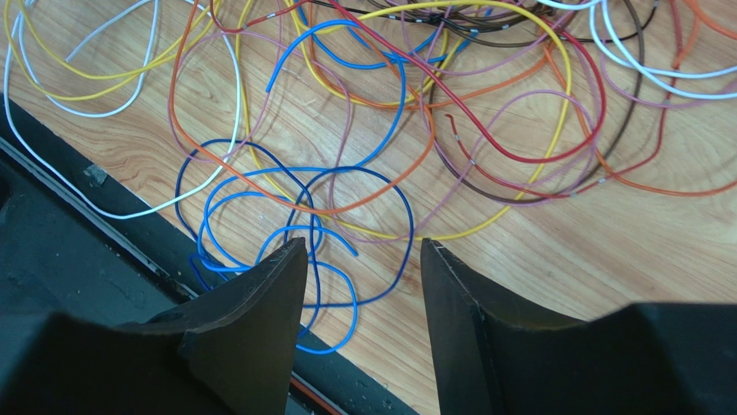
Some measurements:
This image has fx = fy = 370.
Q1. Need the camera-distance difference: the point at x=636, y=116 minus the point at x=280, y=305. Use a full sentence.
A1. Along the optical axis, the point at x=636, y=116 lies beyond the point at x=280, y=305 by 7.2 cm.

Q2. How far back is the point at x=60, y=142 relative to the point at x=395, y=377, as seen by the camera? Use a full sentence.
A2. From the viewpoint, the point at x=60, y=142 is farther than the point at x=395, y=377 by approximately 4.6 cm.

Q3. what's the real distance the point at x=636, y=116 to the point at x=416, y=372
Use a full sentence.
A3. A straight line from the point at x=636, y=116 to the point at x=416, y=372 would be 17.1 cm long.

